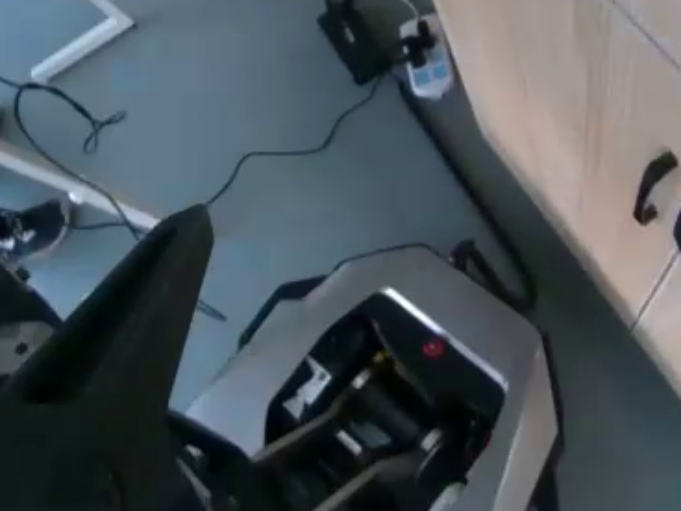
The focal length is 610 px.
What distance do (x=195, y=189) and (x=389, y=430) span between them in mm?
685

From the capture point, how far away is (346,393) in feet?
3.193

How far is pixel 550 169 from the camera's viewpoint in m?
0.728

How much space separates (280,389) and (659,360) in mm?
588

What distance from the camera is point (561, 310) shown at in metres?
1.012

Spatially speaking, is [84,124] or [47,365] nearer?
[47,365]

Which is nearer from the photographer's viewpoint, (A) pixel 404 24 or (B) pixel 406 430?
(B) pixel 406 430

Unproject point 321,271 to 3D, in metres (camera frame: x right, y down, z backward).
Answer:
(-0.034, 0.030, -1.179)

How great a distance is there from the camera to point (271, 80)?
1.326 metres

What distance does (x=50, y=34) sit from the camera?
1.606 meters

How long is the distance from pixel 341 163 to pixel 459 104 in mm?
260

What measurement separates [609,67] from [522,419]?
23.37 inches

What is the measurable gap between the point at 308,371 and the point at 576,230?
0.480 m

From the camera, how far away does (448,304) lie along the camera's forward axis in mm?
927

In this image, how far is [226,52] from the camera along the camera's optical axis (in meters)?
1.388

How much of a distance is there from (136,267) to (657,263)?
566 mm

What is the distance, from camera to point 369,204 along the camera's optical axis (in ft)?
3.850

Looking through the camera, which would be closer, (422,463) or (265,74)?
(422,463)

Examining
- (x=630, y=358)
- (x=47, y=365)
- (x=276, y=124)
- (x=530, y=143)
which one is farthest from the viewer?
(x=276, y=124)

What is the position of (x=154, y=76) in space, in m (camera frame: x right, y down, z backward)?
(-0.425, -0.414, -1.448)

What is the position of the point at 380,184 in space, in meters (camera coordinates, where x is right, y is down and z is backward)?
(0.079, -0.138, -1.175)

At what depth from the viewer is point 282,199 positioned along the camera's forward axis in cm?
124.8

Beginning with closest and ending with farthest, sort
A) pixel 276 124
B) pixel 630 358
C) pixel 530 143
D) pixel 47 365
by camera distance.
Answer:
pixel 47 365 → pixel 530 143 → pixel 630 358 → pixel 276 124
